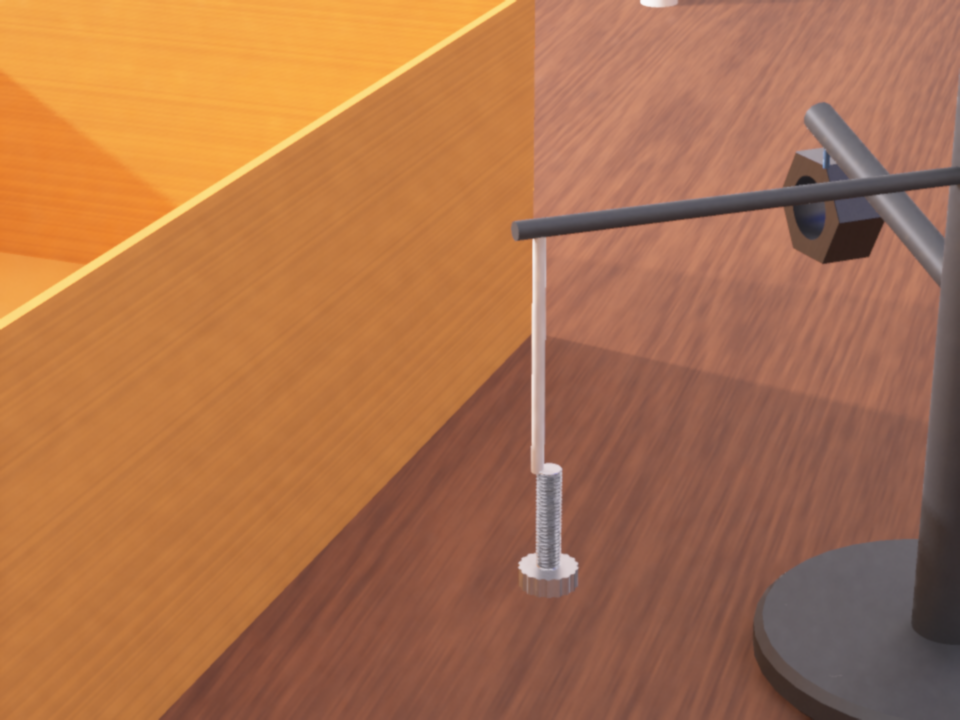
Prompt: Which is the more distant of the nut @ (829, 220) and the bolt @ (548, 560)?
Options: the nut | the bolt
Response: the nut

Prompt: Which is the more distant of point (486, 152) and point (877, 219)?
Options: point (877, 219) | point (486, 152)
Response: point (486, 152)

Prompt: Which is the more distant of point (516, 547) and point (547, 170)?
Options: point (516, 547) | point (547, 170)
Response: point (547, 170)

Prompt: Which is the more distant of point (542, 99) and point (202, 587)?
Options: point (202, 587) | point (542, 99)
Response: point (542, 99)

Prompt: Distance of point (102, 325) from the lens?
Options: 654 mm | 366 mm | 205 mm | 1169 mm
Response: 654 mm

